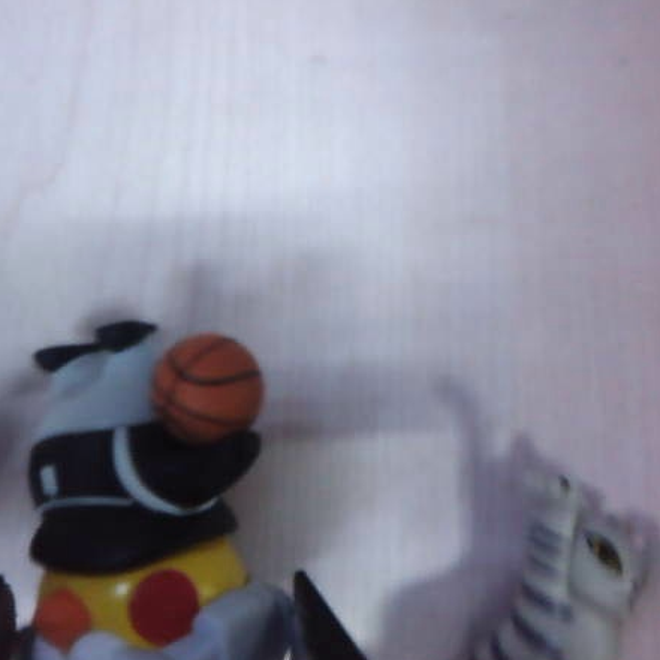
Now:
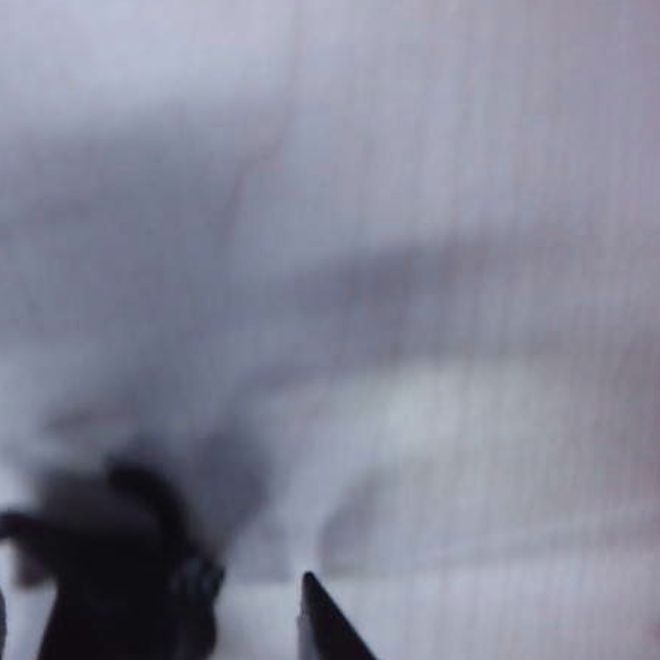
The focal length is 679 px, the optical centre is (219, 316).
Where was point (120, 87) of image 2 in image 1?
out of view
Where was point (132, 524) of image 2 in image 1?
out of view
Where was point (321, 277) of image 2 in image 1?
[74, 266]
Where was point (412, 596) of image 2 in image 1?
hidden
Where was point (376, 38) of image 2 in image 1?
[127, 103]
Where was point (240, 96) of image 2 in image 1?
[29, 125]
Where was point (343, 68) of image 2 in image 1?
[103, 119]
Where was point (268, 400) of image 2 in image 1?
[21, 363]
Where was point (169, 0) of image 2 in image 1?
out of view
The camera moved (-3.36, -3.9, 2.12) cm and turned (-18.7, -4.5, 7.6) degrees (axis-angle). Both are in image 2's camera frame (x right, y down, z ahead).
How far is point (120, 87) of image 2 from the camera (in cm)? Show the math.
Same point in image 1: out of view, so can't triangulate
Depth ≈ 8.3 cm
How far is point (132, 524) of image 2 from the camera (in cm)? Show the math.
Same point in image 1: out of view, so can't triangulate
Depth ≈ 10.3 cm
